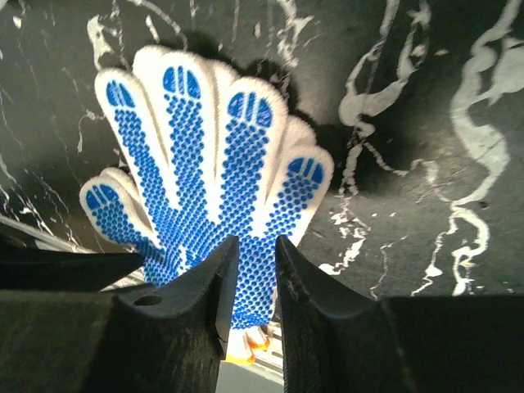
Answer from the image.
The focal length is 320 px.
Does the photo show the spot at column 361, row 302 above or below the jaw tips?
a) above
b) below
b
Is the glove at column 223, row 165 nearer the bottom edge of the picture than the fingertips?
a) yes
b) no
b
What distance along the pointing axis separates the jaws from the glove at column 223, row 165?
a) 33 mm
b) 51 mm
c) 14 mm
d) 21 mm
a
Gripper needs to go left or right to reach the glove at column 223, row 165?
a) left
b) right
a
